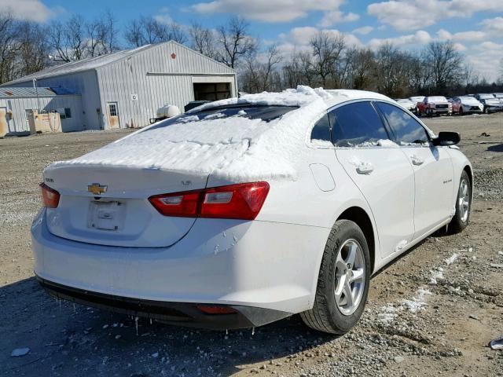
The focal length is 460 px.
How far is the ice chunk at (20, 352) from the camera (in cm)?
313.3
